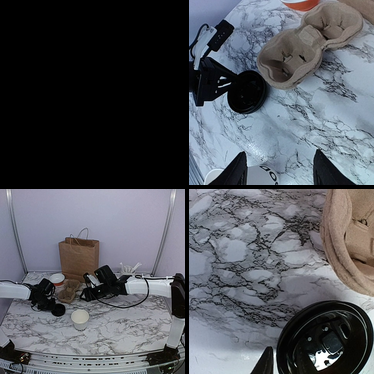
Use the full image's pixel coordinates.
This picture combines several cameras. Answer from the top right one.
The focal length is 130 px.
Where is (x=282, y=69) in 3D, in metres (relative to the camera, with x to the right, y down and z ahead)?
(0.003, -0.044, 0.257)

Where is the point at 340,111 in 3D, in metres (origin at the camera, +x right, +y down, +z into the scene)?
(0.099, 0.033, 0.208)

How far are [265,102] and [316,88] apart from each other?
0.341 ft

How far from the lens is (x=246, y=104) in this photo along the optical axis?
262mm

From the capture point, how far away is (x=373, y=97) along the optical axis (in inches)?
7.50

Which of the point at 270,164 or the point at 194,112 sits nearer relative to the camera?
the point at 270,164

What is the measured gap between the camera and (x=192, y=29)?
426mm

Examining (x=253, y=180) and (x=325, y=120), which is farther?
(x=325, y=120)

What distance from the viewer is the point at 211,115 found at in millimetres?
318

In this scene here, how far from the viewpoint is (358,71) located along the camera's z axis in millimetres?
213

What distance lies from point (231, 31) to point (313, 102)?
0.615 ft

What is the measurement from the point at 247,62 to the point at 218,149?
0.23 metres

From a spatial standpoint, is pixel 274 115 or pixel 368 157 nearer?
pixel 368 157

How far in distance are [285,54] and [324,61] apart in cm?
7.8

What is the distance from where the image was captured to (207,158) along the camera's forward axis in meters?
0.28

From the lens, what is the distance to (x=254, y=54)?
318 millimetres

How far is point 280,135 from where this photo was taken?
0.769ft

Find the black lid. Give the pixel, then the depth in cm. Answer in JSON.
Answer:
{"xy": [247, 91], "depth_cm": 27.3}

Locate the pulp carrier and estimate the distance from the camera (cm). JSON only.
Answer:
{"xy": [309, 42], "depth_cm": 20.7}
